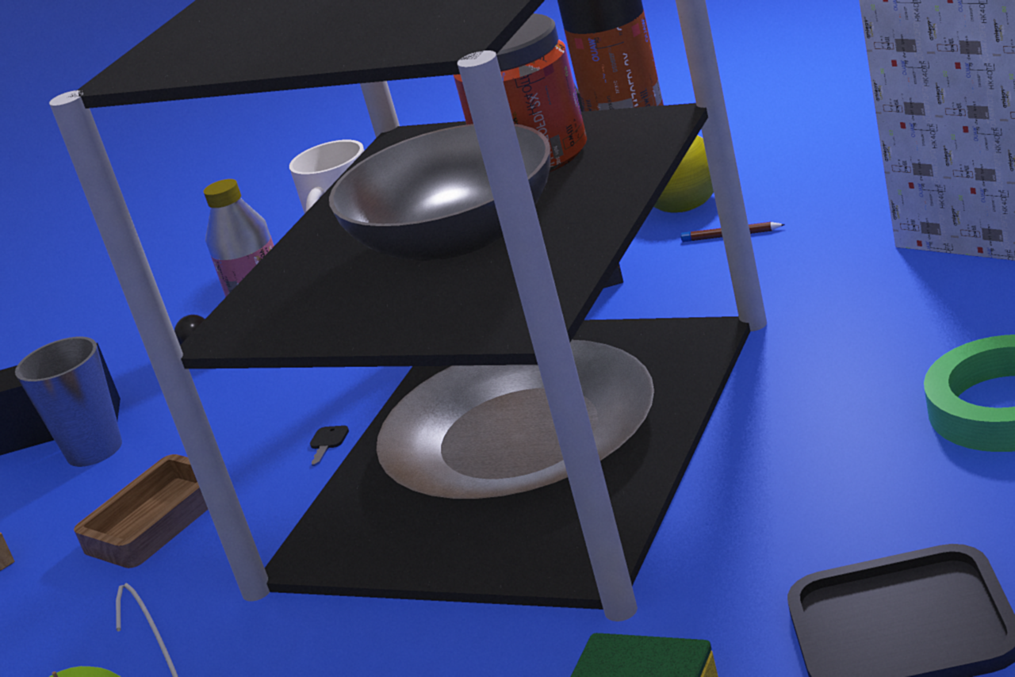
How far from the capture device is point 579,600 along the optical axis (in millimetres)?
1092

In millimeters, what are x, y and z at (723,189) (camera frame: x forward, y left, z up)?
(1286, -161, 111)

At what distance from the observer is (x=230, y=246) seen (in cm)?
148.7

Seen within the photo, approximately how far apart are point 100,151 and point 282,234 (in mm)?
698

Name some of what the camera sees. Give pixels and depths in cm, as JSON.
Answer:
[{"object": "tray", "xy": [905, 617], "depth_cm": 101.0}, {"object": "plate", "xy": [506, 424], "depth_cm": 128.7}]

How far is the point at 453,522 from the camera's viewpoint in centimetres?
119.8

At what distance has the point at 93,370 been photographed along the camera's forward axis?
4.533 ft

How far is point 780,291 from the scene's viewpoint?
1388 millimetres

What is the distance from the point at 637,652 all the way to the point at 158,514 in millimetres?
439

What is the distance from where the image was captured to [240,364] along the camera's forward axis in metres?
1.087

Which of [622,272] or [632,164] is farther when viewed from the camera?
[622,272]

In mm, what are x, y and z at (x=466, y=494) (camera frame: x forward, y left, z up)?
(1192, 28, -107)

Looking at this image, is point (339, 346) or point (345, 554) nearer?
point (339, 346)

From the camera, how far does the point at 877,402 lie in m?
1.217

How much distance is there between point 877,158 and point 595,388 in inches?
16.67

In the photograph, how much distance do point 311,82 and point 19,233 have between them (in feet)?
3.438

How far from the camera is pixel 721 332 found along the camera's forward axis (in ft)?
4.388

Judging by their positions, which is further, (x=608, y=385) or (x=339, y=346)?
(x=608, y=385)
